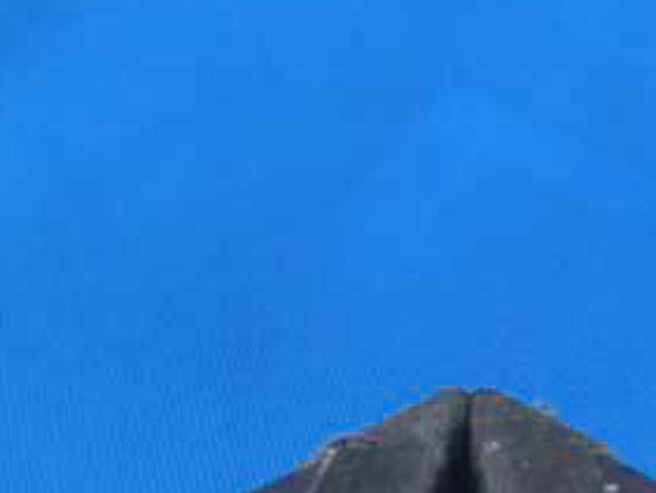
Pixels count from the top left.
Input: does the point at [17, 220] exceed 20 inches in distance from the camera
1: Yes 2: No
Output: 2
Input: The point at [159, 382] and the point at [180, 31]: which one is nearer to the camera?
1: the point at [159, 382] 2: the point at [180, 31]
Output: 1
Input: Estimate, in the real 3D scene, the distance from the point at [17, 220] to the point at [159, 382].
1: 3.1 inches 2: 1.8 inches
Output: 2
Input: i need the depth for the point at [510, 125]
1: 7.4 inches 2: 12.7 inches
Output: 2
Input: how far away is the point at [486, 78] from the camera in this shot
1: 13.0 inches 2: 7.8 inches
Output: 1
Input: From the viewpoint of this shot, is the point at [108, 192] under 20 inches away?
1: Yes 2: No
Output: 1
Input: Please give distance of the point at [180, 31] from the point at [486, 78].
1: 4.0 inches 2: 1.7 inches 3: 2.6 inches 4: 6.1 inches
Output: 3
